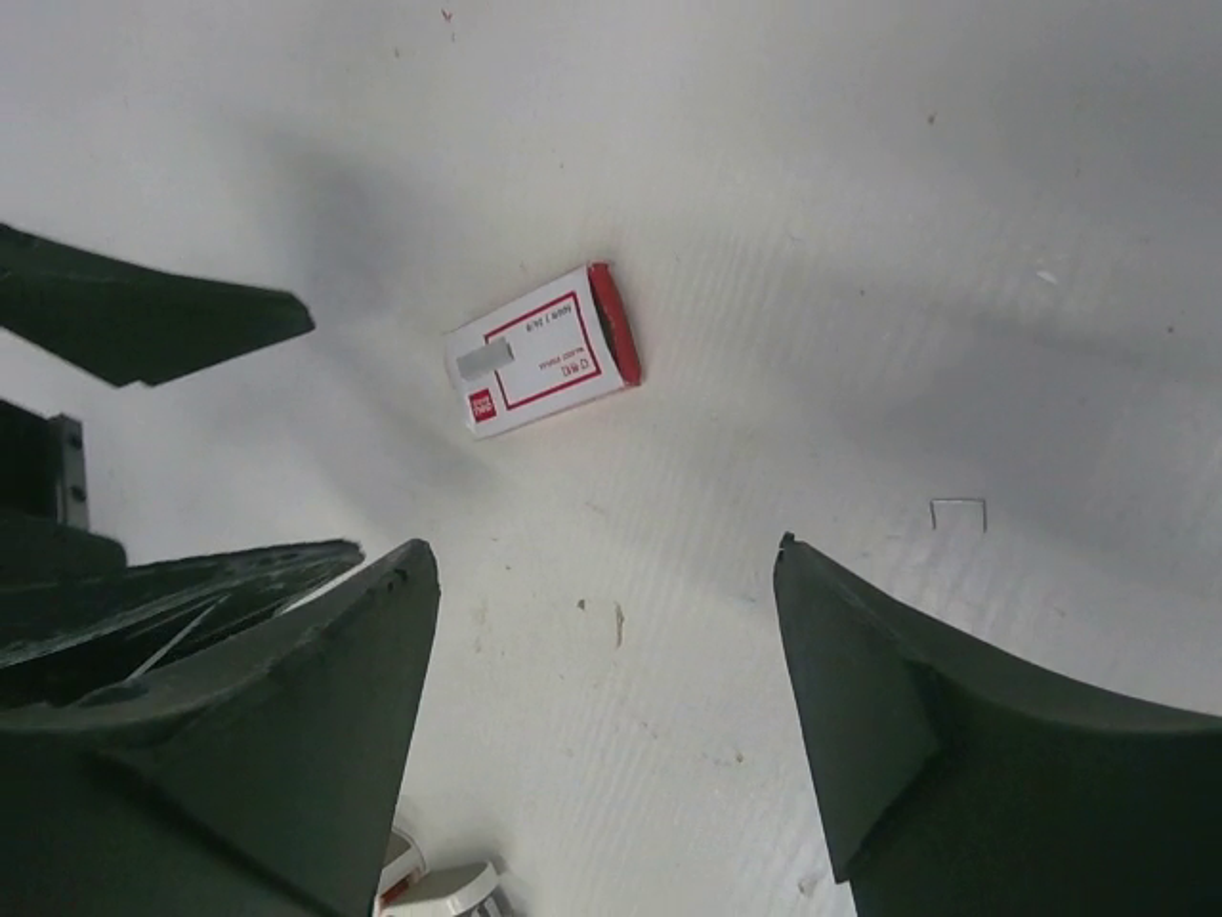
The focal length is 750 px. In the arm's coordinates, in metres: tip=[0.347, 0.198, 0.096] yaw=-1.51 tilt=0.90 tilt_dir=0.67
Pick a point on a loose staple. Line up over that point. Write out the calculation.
Loose staple: pixel (957, 511)
Spot straight below the gripper: (770, 485)
Gap right in the picture ≈ 0.050 m
Gap up in the picture ≈ 0.000 m
Picture right, in the arm's axes = (cos(yaw), sin(yaw)) = (cos(-1.51), sin(-1.51)) = (0.061, -0.998)
Picture up, in the arm's axes = (-sin(yaw), cos(yaw)) = (0.998, 0.061)
Move = gap right × picture right + gap up × picture up = 0.050 × (0.061, -0.998) + 0.000 × (0.998, 0.061) = (0.003, -0.050) m
Target = tip + move = (0.347, 0.198) + (0.003, -0.050) = (0.350, 0.148) m
Distance to move = √(0.003² + (-0.050)²) = 0.050 m
Lined up before the move (within 0.02 m)? 0.050 ≥ 0.02, so no
